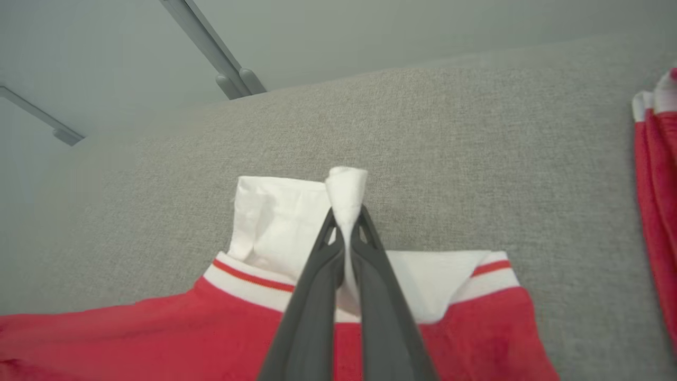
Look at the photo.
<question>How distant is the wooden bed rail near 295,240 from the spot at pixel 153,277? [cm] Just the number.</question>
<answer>not visible</answer>
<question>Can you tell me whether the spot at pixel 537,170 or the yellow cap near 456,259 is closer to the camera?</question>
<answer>no yellow cap in view</answer>
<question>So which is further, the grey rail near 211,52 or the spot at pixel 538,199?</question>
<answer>grey rail near 211,52</answer>
